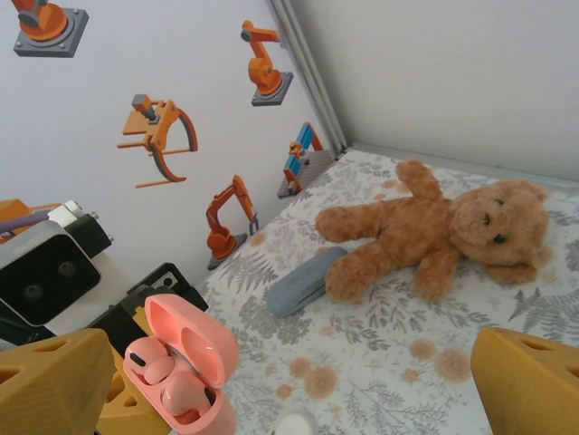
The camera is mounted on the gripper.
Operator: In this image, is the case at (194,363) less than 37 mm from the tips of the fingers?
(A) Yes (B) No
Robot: B
